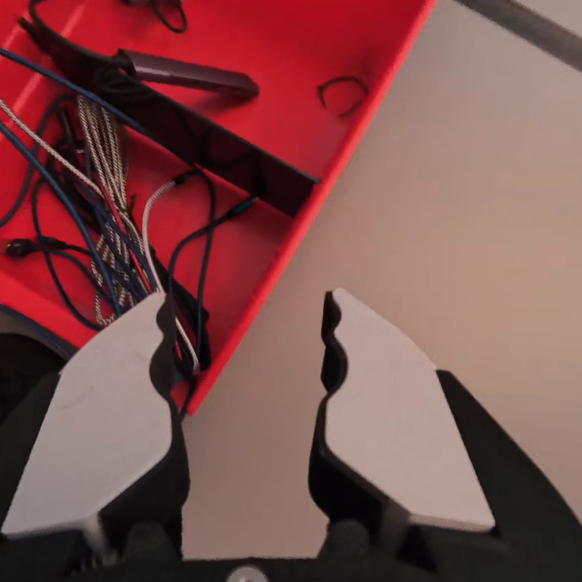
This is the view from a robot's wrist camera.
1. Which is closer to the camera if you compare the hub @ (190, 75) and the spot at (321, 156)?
the hub @ (190, 75)
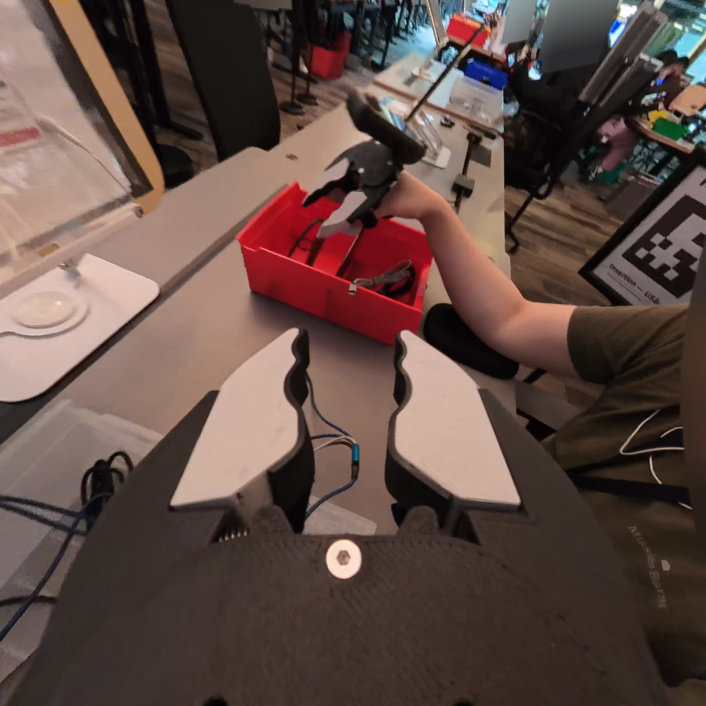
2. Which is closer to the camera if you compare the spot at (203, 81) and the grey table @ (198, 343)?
the grey table @ (198, 343)
